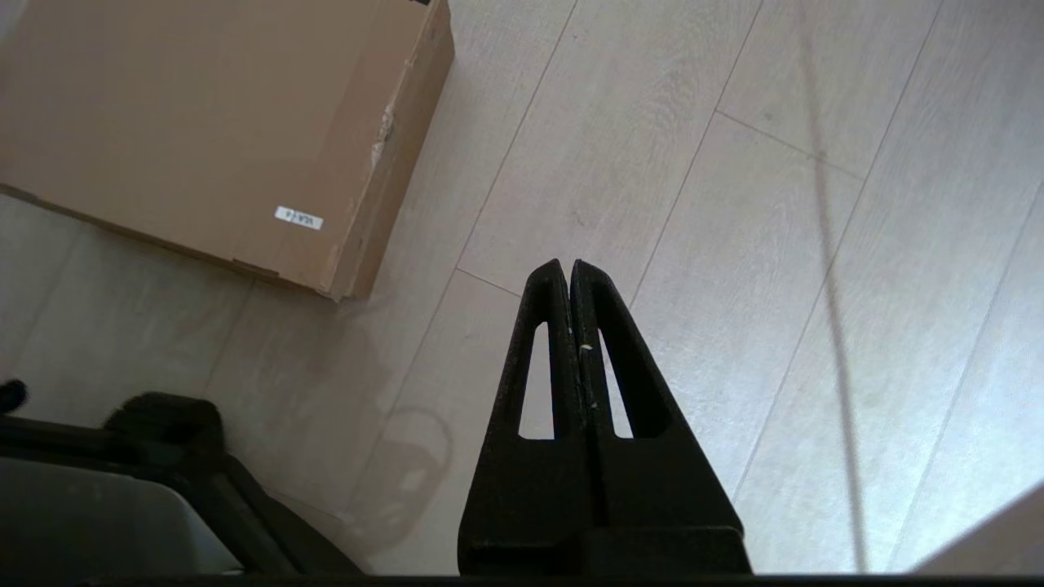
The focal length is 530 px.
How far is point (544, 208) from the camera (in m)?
0.60
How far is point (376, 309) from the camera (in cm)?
59.3
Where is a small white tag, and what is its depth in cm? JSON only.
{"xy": [288, 214], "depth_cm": 45.0}
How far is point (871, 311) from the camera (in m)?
0.61
